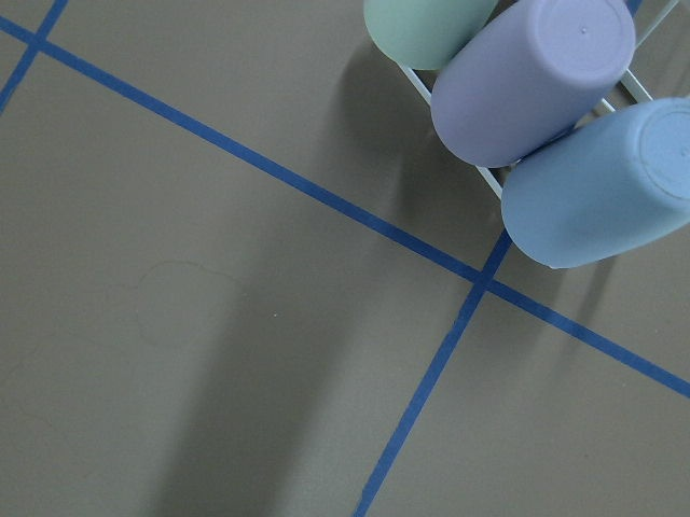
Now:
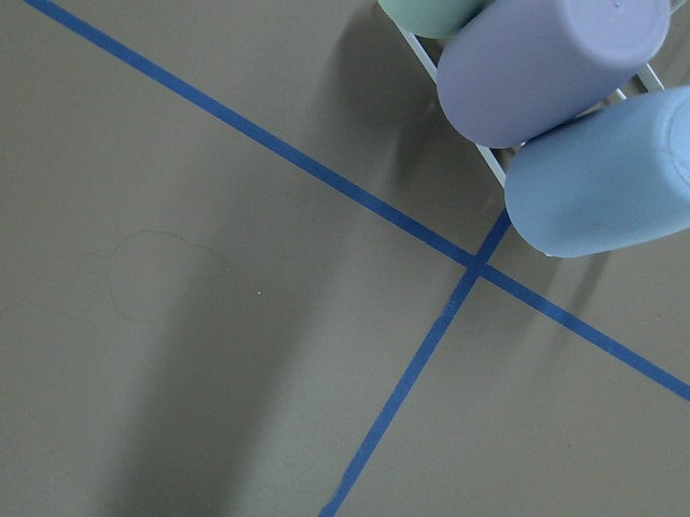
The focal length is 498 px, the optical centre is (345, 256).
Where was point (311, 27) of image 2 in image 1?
[315, 67]
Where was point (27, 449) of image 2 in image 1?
[62, 473]
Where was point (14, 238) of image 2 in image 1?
[49, 274]
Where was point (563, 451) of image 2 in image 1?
[580, 461]
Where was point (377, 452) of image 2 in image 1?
[396, 467]
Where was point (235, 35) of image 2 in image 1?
[246, 78]
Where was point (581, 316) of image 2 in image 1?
[589, 325]
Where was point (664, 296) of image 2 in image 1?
[670, 303]
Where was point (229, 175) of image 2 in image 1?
[244, 206]
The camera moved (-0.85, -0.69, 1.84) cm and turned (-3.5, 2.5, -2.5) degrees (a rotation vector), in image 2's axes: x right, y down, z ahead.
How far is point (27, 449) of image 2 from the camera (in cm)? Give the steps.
In image 1: (62, 473)
Lens distortion: small
Without the rotation = (62, 473) rotated by (3.5, -2.5, 2.5) degrees = (31, 430)
Shift in y = 430 - 449 = -19 px
Pixels from centre = 430 - 256 = 174 px
Depth = (focal length * move down - pixels from centre * move ahead) / shift = (498 * (-0.69) - 174 * 1.84) / (-19) = (-343.62 - 320.16) / (-19) = -663.78 / (-19) = 34.9 cm
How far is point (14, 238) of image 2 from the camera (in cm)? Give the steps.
In image 1: (49, 274)
Lens distortion: small
Without the rotation = (49, 274) rotated by (3.5, -2.5, 2.5) degrees = (19, 230)
Shift in y = 230 - 238 = -8 px, too small to triangulate
Estimated depth: about 35.3 cm
